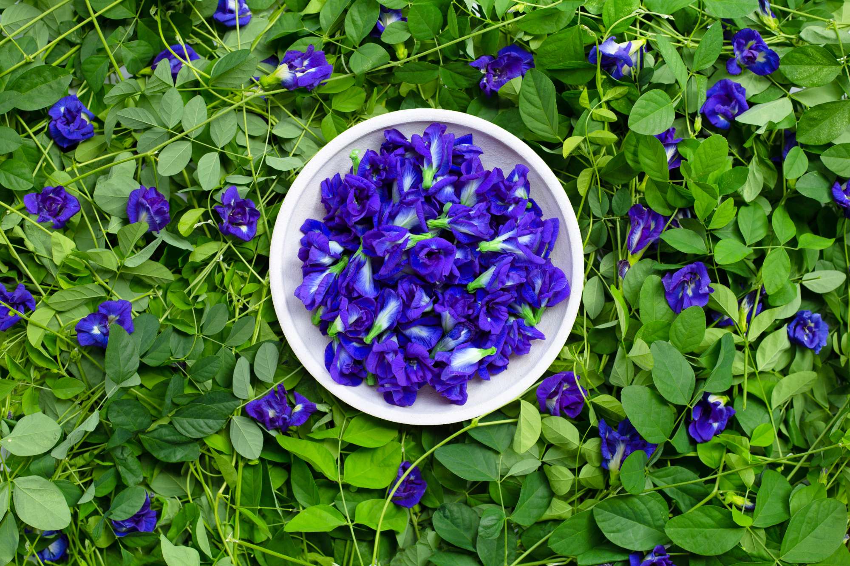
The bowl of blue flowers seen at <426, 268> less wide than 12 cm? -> No
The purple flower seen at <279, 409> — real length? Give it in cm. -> 5 cm
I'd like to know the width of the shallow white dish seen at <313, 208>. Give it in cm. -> 21 cm
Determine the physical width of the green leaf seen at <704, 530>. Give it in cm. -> 3 cm
